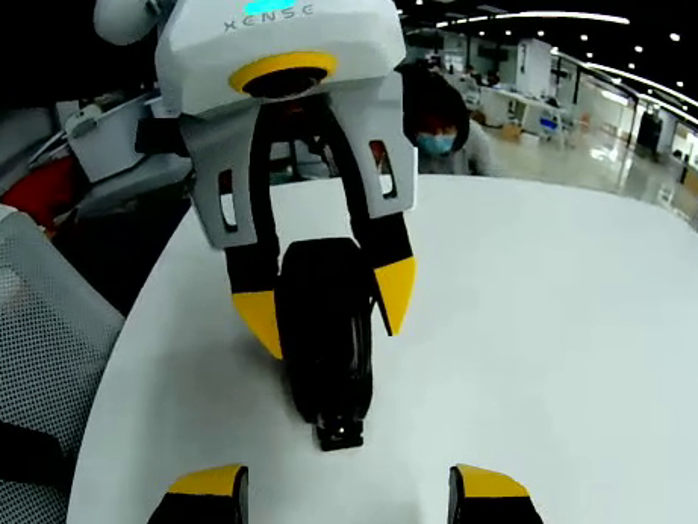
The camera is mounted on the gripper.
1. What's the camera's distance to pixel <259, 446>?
Its depth is about 160 mm.
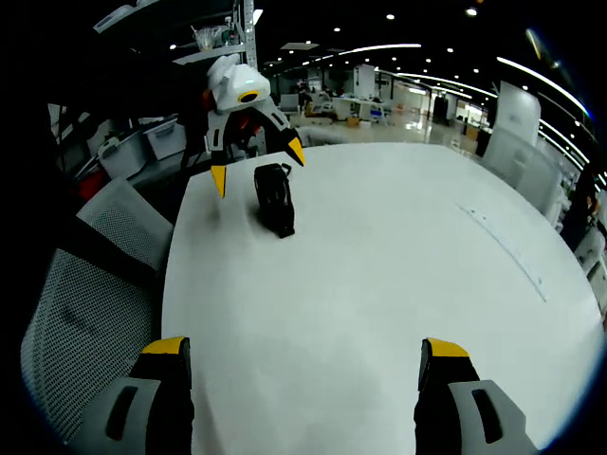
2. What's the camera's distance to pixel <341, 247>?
Its depth is about 267 mm.
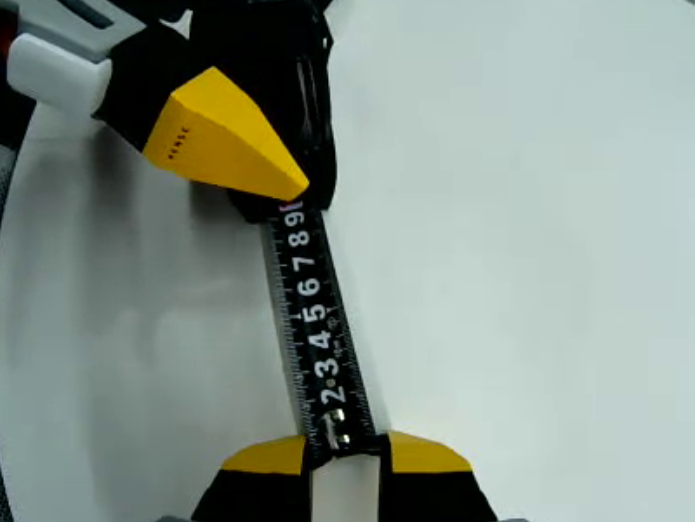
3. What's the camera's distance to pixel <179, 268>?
Its depth is about 153 mm.
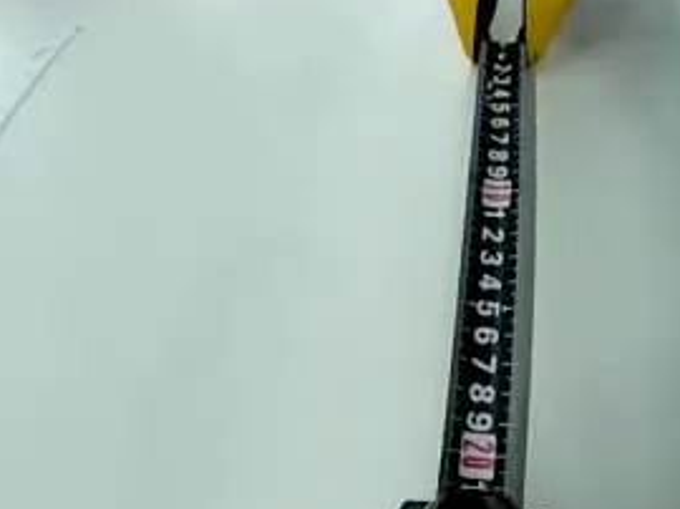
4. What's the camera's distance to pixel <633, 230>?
Its depth is about 193 mm.
